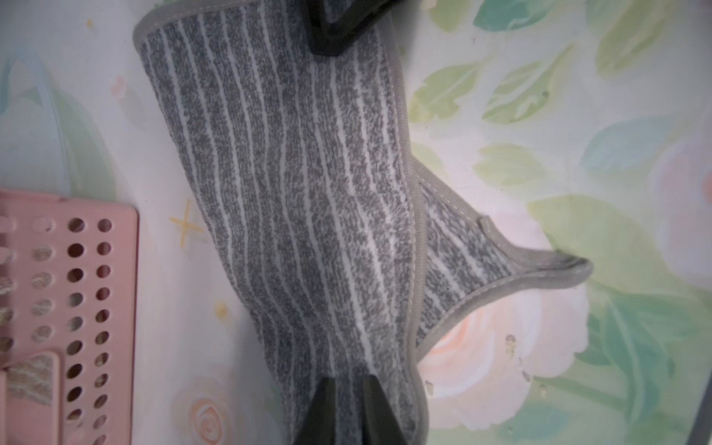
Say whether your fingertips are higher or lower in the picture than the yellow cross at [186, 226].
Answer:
The fingertips are lower in the picture.
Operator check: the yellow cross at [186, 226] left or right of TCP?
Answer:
Left, that's it.
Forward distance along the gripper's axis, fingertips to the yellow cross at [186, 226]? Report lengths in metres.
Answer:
About 0.095 m, forward only.
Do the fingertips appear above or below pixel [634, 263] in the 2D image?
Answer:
In the 2D image, the fingertips are below pixel [634, 263].
